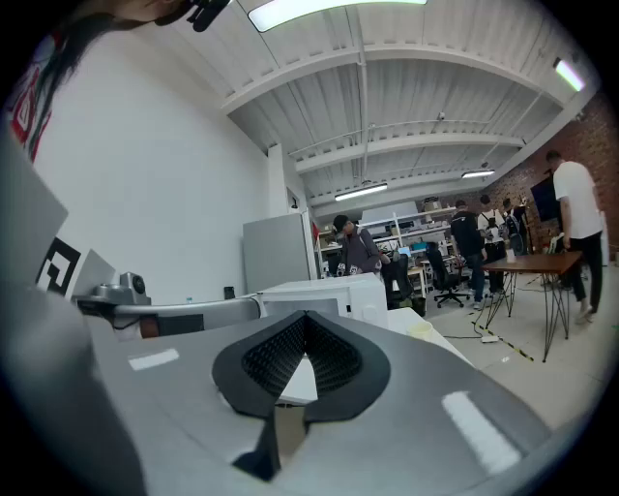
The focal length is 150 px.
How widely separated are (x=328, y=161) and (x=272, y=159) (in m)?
0.90

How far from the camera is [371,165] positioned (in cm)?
264.4

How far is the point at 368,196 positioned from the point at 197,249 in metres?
3.96

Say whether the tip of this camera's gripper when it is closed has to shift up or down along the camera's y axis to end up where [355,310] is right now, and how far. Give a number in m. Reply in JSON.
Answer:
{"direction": "down", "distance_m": 0.126}

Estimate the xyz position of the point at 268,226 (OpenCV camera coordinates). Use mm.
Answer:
(-302, -122, 1048)

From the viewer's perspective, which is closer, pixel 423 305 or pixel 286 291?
pixel 286 291

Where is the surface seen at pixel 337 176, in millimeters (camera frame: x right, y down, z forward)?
(600, -1429, 2982)

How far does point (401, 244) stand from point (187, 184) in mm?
3552

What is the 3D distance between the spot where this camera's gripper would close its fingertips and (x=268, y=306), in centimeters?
47.9

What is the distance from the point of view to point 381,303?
33.5 cm

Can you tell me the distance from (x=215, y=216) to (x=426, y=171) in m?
4.33

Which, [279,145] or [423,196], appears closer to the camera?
[279,145]

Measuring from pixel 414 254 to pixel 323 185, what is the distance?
2678mm

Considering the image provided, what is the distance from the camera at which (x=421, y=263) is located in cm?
273.1

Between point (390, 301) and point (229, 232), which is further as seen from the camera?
point (390, 301)

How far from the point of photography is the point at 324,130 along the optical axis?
69.21 inches

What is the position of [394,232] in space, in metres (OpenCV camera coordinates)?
(1.915, -0.242, 3.027)

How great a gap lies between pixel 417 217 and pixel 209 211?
3.93 meters

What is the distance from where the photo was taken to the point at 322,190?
137.87 inches

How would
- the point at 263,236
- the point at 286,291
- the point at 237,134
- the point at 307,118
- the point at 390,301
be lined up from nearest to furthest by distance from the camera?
1. the point at 286,291
2. the point at 263,236
3. the point at 237,134
4. the point at 307,118
5. the point at 390,301

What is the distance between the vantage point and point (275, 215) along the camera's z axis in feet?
5.62

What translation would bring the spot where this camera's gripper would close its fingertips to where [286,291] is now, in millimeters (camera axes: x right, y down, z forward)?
(-69, 109, 364)

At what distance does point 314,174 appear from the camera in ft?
9.28

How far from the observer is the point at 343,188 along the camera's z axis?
3517 millimetres

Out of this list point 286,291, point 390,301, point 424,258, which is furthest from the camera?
point 424,258

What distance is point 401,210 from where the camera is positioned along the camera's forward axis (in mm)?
3718

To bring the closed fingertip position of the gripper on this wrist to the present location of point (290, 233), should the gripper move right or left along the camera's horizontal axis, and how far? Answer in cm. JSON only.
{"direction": "left", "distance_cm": 12.5}
